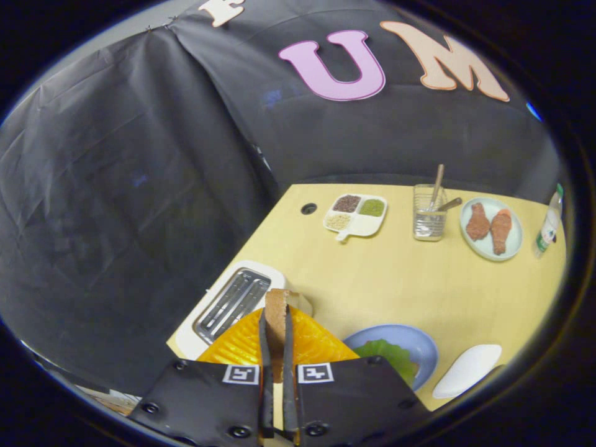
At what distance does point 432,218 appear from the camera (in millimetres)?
364

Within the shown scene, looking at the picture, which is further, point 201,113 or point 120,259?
point 201,113

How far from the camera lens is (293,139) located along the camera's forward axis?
0.71 meters

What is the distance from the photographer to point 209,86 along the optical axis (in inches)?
23.66

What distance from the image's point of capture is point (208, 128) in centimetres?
66.1

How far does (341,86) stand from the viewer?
1.541ft

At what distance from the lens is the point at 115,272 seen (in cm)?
46.5

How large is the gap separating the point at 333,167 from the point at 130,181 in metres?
0.74

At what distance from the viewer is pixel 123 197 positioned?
1.570ft

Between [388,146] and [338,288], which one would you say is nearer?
[338,288]

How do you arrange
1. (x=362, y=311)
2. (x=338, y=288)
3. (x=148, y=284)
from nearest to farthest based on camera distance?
(x=362, y=311)
(x=338, y=288)
(x=148, y=284)

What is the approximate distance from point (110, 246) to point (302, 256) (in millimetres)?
628

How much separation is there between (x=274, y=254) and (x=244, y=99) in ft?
2.18

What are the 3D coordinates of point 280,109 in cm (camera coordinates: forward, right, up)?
(62.3, -5.2, 47.1)

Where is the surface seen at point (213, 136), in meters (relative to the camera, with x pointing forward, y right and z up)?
(0.684, -0.323, 0.400)

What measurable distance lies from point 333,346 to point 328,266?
38.8 cm

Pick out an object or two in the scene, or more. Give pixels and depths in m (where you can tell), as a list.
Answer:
- orange mat (243, 344): 0.082 m
- table (421, 285): 0.337 m
- bread slice (276, 316): 0.115 m
- white tray (467, 370)
- blue bowl (421, 347): 0.225 m
- greens (391, 354): 0.237 m

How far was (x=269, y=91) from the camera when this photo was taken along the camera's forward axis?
1.868 feet
